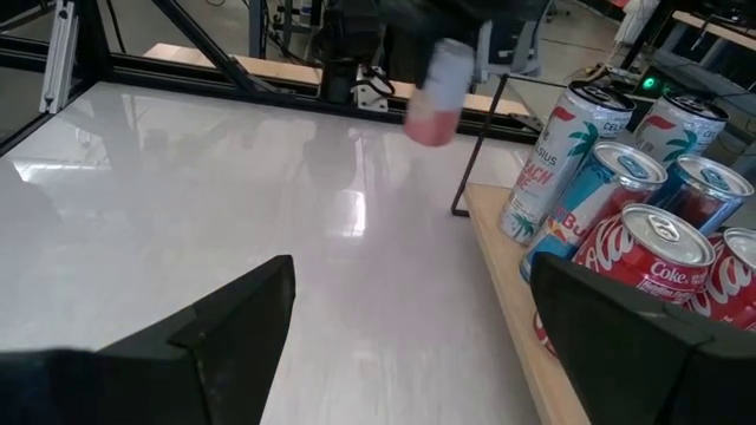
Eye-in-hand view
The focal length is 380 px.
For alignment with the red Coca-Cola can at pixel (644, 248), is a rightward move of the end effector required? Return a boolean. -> true
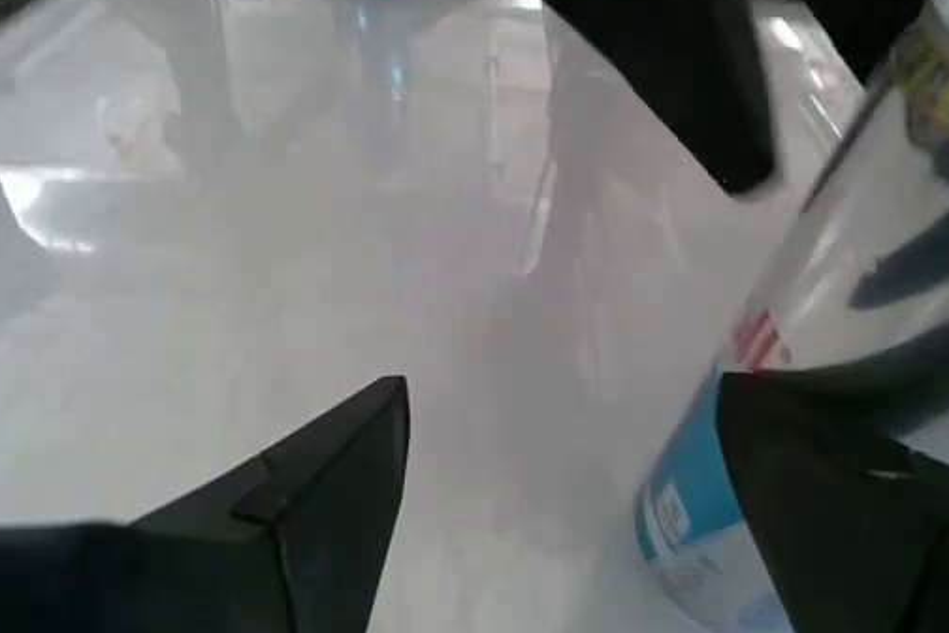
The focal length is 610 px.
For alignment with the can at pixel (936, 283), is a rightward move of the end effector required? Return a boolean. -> true
